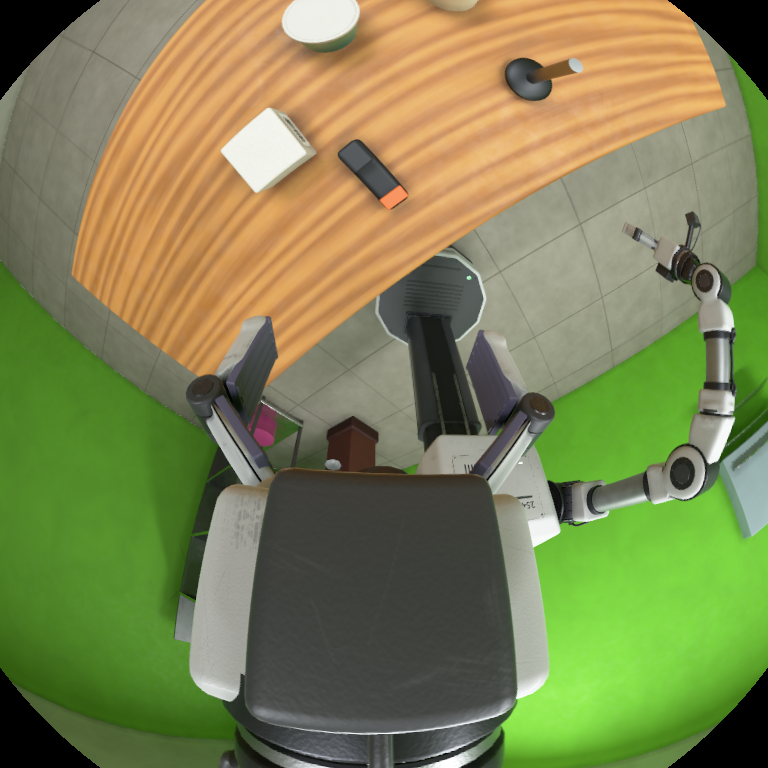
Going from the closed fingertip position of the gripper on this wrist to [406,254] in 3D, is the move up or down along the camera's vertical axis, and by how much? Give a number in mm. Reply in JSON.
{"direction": "up", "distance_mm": 264}

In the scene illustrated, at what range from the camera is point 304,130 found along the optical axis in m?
0.38

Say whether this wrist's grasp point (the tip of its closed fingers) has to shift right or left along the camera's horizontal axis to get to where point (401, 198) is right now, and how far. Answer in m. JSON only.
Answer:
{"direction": "right", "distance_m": 0.038}

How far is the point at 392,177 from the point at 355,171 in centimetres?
7.5

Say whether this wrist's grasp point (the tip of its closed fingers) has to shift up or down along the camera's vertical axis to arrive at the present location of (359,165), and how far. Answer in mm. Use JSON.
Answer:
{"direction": "up", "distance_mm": 363}

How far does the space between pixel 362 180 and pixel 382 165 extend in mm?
48

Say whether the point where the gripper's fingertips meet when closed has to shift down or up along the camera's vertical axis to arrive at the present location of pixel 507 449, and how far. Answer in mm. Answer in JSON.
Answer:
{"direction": "down", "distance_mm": 41}

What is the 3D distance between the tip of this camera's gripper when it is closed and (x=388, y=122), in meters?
0.53

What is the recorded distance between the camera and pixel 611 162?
88.8 centimetres

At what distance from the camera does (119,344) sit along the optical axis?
68.92 inches

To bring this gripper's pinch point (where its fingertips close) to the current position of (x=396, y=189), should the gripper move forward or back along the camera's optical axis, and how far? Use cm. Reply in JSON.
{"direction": "forward", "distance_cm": 31.8}

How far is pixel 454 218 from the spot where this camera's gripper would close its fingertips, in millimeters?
531

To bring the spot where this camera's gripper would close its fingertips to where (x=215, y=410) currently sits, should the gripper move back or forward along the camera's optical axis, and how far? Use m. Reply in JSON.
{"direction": "back", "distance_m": 0.052}

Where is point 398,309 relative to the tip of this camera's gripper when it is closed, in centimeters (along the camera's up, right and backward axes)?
(34.8, 7.6, -125.5)

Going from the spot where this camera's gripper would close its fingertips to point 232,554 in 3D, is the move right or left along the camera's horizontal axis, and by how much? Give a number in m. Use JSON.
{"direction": "left", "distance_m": 0.024}

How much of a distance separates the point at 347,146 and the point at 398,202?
14.7cm

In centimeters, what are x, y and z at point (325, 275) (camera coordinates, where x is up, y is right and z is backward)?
(25.0, -13.5, -62.2)

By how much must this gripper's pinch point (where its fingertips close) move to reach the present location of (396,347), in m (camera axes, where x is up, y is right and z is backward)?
(0.220, 0.087, -1.749)

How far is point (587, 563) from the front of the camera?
1.38 metres

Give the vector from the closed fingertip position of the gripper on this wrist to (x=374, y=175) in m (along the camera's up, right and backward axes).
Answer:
(0.368, -0.013, -0.304)
